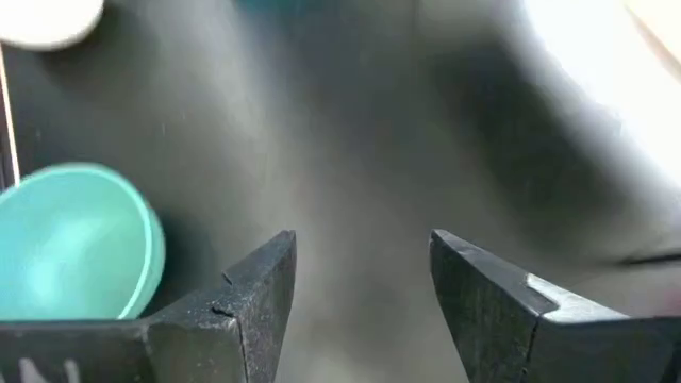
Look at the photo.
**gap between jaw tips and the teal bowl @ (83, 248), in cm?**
33.5 cm

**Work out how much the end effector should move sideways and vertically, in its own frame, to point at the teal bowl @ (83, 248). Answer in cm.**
25.4 cm to the left, 10.8 cm down

